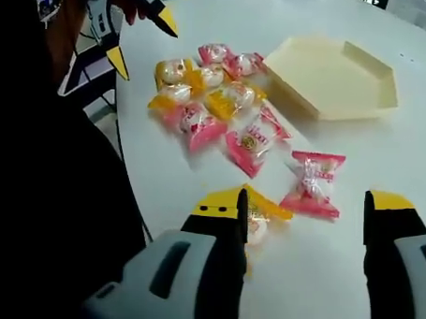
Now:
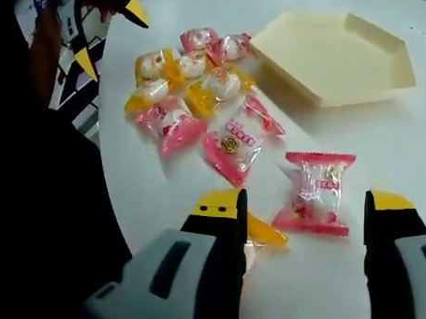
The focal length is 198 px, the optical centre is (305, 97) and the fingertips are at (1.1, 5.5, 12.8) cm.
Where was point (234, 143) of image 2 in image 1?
[252, 142]
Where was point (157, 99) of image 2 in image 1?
[181, 102]
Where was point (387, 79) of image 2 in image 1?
[374, 100]
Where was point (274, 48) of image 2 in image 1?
[281, 67]
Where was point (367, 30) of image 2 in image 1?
[361, 57]
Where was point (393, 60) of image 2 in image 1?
[381, 84]
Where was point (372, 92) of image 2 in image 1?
[361, 109]
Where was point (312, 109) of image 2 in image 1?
[312, 121]
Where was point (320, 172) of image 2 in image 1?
[318, 167]
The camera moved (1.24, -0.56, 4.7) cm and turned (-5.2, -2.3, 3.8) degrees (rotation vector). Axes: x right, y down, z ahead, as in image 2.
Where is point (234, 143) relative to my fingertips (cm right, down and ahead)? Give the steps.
In image 1: (252, 142)
Lens distortion: small
Corrected for the turn = (252, 142) rotated by (5.2, 2.3, -3.8) degrees = (264, 126)
Shift in x = 264 - 234 = 30 px
Pixels from centre = 264 - 305 = -41 px
Depth = (focal length × move right - pixels from centre × move ahead) / shift = (198 × 1.24 - (-41) × 4.7) / 30 = (245.52 - (-192.7)) / 30 = 438.22 / 30 = 14.6 cm
Right of the camera ≈ -5.6 cm
Down from the camera ≈ 3.6 cm
Offset = (right, down, depth) - fingertips = (-5.6, 3.6, 14.6) - (1.1, 5.5, 12.8) = (-6.7, -1.9, 1.8) cm
Would closing now pinch that exact spot? no
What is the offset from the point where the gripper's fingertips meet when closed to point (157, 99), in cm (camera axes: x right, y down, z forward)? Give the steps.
In image 1: (181, 102)
Lens distortion: too large to triangulate
Estimated depth ≈ 16.3 cm
Right of the camera ≈ -15.3 cm
Down from the camera ≈ 0.2 cm
Offset = (right, down, depth) - fingertips = (-15.3, 0.2, 16.3) - (1.1, 5.5, 12.8) = (-16.4, -5.3, 3.5) cm
Would closing now pinch that exact spot? no
